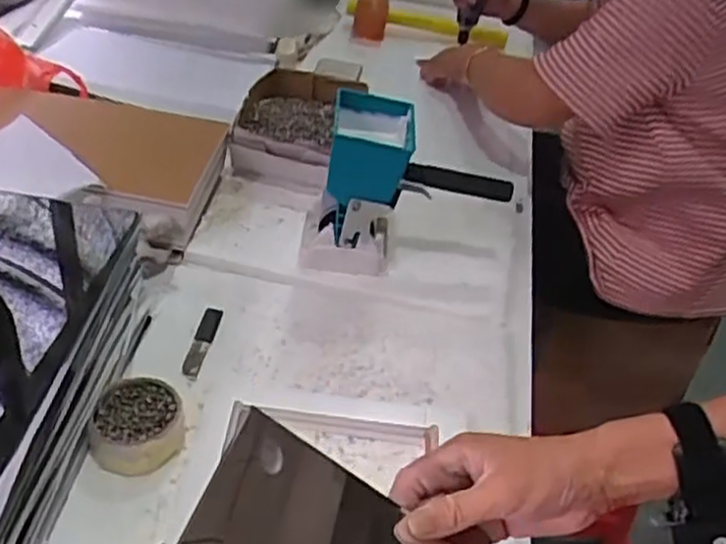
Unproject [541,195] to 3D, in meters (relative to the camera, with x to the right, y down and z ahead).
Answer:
(0.300, -0.128, 1.330)

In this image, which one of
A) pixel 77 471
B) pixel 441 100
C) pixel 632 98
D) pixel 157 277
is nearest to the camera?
pixel 77 471

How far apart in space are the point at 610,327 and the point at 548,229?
0.632 feet

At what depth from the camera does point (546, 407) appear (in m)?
1.295

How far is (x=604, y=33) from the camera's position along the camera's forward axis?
946 millimetres

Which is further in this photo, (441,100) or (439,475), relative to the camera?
(441,100)

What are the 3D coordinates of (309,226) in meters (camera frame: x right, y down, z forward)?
(-0.071, -0.061, 1.039)

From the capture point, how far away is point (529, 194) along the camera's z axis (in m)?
1.165

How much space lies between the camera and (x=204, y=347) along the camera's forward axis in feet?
2.812

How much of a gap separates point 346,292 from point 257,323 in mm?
127

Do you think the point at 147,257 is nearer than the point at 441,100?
Yes

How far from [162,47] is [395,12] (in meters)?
0.504

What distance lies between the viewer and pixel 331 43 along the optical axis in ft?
4.880

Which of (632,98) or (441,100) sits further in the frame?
(441,100)

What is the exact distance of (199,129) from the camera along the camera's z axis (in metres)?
1.086

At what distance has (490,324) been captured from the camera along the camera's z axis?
0.946m

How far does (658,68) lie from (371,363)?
0.543m

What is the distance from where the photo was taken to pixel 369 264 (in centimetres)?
98.5

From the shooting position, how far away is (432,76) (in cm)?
136.6

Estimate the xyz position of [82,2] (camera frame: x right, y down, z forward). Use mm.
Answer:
(-549, -527, 1504)

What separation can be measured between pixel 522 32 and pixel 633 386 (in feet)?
2.184

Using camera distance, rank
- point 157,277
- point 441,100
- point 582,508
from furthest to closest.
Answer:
1. point 441,100
2. point 157,277
3. point 582,508

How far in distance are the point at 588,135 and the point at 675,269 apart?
247mm
